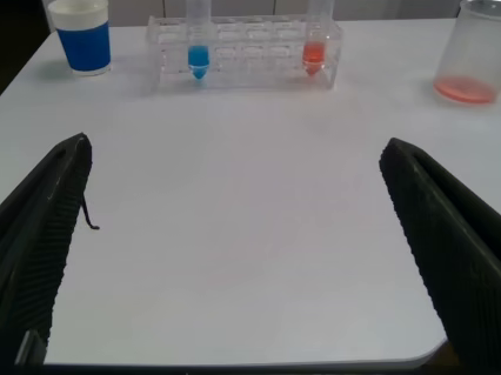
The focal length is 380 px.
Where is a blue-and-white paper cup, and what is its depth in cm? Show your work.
Pixel: (91, 49)
Edge pixels: (59, 36), (108, 34)
Apparent span = √((108 - 59)² + (36 - 34)²) = 49 px
Physical span ≈ 6.4 cm
Depth = focal length × physical span / apparent span = 380 × 6.4 / 49 = 49.6 cm
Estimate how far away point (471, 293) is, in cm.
7.4
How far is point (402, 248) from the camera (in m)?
0.297
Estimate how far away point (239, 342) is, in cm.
24.5
